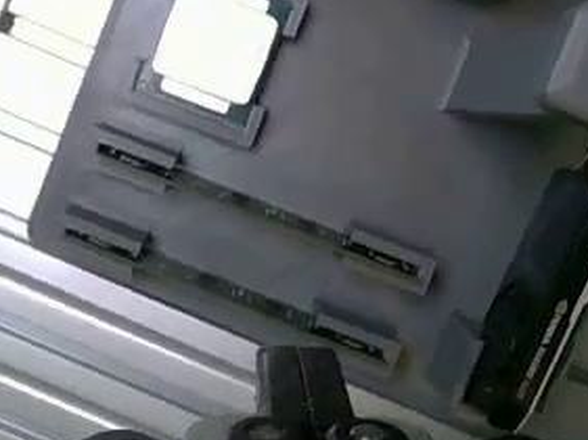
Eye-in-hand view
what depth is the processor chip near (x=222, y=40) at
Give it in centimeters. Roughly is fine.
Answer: 32 cm
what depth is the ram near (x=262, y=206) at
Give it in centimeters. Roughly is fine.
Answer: 34 cm
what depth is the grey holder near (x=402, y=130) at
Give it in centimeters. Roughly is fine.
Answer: 34 cm
